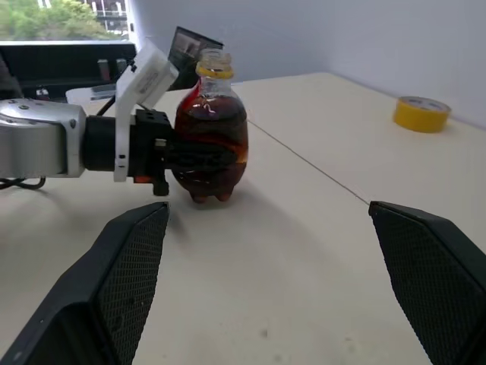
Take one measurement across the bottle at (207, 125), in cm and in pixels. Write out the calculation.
True size ~ 6.8 cm
Endpoints: (174, 125), (247, 126)
Apparent size = sqrt((247 - 174)**2 + (126 - 125)**2) = 73 px
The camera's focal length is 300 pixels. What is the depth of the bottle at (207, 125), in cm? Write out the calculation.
Distance from the camera = focal length * true size / apparent size = 300 * 6.8 / 73 = 27.9 cm
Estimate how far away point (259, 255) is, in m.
0.276
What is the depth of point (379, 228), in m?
0.097
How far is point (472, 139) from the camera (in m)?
0.507
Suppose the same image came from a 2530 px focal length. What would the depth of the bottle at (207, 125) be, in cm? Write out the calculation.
Distance from the camera = focal length * true size / apparent size = 2530 * 6.8 / 73 = 235.7 cm
